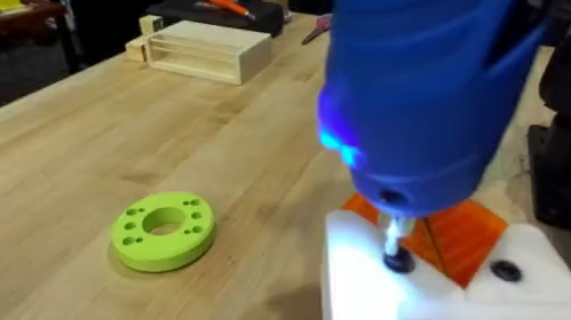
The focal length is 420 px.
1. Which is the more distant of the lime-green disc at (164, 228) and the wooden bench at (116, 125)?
The wooden bench.
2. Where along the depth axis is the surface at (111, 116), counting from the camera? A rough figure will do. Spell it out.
Fifty-nine centimetres.
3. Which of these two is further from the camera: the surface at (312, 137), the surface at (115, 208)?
The surface at (312, 137).
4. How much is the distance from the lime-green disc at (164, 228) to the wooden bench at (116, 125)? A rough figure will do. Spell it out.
Twenty-three centimetres.
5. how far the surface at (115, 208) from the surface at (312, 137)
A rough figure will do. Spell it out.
Twenty-five centimetres.
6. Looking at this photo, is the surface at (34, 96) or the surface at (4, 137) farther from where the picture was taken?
The surface at (34, 96).
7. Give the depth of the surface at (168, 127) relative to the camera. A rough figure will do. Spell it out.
Fifty-six centimetres.
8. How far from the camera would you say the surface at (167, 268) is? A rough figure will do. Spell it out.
Thirty-five centimetres.
